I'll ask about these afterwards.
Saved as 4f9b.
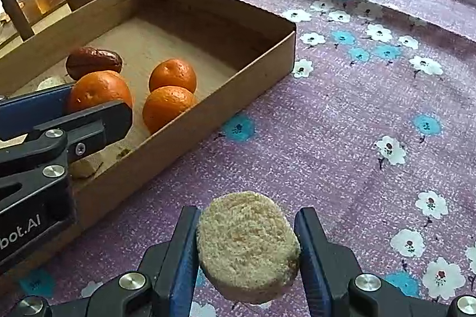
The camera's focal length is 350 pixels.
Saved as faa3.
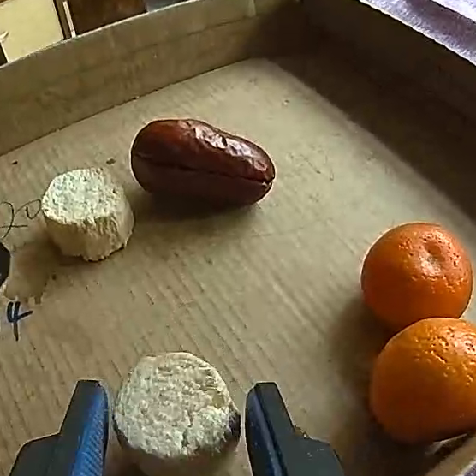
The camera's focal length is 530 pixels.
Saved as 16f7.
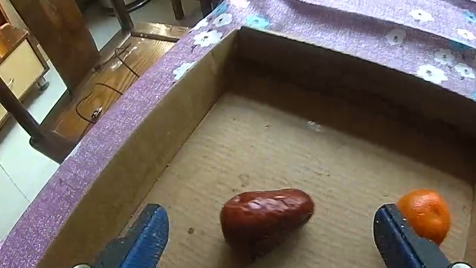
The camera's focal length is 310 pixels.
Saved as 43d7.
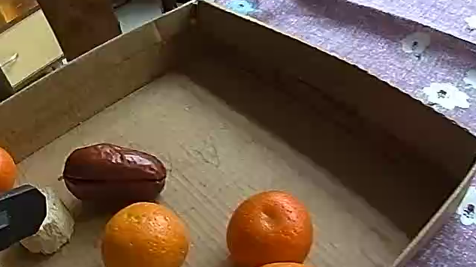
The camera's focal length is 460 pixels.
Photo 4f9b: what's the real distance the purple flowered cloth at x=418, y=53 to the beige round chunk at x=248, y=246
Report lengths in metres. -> 0.239m
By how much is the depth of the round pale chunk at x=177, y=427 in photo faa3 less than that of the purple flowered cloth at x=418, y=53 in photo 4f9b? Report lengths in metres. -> 0.150m
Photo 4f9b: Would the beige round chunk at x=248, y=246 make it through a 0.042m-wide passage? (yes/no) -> yes
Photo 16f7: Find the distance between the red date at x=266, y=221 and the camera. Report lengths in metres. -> 0.138m
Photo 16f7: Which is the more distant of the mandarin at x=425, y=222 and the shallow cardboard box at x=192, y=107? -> the shallow cardboard box
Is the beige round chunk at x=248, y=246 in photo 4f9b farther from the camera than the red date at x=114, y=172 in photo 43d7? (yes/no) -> no
